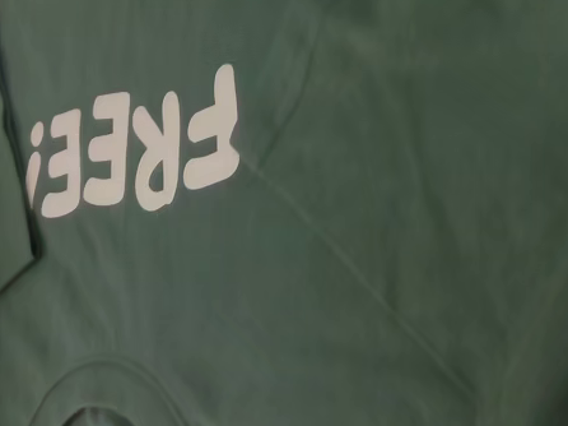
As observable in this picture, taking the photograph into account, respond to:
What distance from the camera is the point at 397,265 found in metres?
0.241

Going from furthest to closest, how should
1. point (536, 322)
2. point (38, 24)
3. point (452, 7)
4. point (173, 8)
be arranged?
point (38, 24)
point (173, 8)
point (452, 7)
point (536, 322)

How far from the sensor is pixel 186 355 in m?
0.313

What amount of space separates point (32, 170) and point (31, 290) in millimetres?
66

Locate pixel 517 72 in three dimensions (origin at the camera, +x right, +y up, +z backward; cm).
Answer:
(6.5, 3.9, -21.5)

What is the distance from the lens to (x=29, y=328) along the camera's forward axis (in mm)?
407

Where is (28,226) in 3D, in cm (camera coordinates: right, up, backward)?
(-13.9, -0.7, -42.2)

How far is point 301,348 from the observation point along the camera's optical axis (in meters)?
0.268

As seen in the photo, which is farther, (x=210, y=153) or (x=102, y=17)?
(x=102, y=17)

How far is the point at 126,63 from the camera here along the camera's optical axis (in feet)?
1.207

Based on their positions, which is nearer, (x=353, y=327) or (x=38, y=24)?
(x=353, y=327)

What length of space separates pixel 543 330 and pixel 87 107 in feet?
0.876

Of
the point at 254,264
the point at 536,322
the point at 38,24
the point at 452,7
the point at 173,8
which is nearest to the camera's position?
the point at 536,322

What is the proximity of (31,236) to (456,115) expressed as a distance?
0.270 metres

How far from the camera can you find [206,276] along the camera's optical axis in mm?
309

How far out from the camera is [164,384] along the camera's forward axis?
1.053ft

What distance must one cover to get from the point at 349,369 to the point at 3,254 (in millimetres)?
261

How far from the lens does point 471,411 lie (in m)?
0.218

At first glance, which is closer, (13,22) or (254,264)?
(254,264)

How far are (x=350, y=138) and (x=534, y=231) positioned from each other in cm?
7.9

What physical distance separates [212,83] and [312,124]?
2.52 inches

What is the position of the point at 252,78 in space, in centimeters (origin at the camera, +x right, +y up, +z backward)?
(-1.2, 5.2, -30.1)

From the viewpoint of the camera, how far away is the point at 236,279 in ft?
0.972
